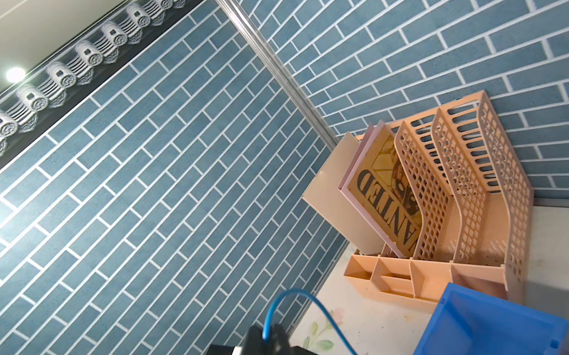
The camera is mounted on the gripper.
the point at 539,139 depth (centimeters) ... 58
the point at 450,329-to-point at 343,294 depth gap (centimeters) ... 29
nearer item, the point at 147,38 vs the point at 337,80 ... point at 147,38
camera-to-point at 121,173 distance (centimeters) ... 64
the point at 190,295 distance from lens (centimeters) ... 72
